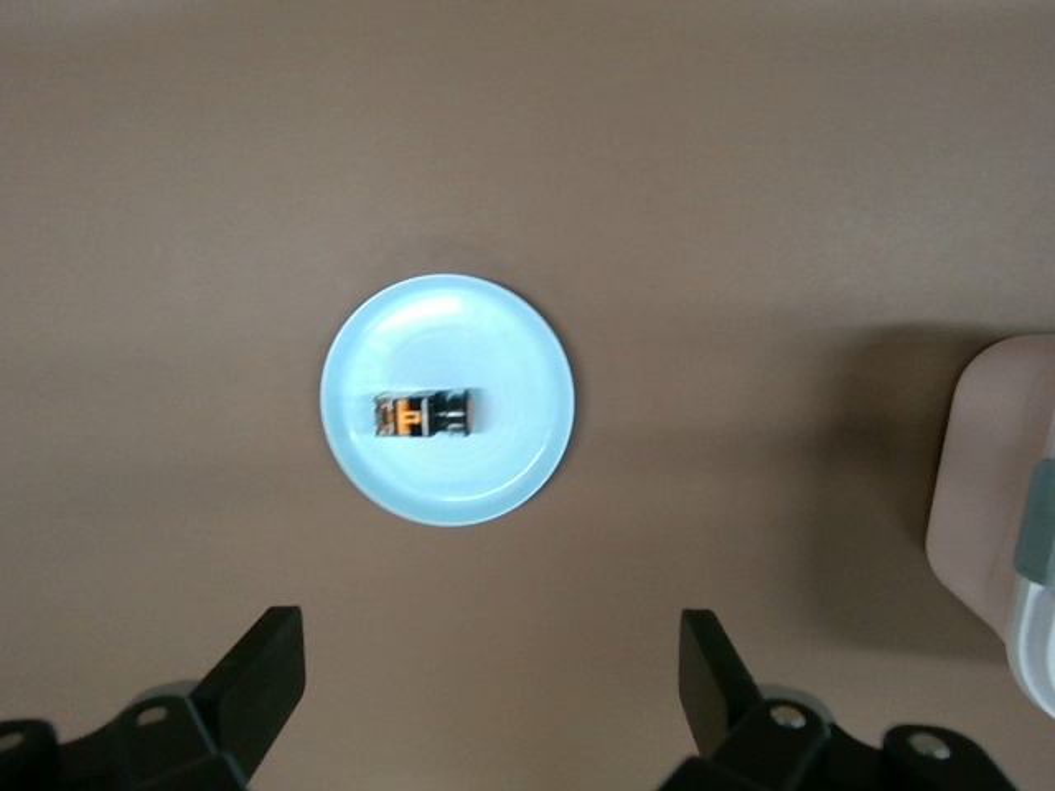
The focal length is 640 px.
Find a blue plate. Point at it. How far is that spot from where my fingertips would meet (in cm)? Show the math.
Where the fingertips would meet: at (492, 644), depth ≈ 16.4 cm
Blue plate: at (437, 330), depth ≈ 47.0 cm
Ahead = object depth − fingertip depth = 47.0 − 16.4 = 30.6 cm
Right of the fingertips ≈ -5.9 cm
Down from the fingertips ≈ -11.5 cm
Distance = √(ahead² + right² + down²) = √(30.6² + (-5.9)² + (-11.5)²) = 33.2 cm
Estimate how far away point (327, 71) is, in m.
0.451
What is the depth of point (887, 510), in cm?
48.3
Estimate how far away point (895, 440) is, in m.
0.474
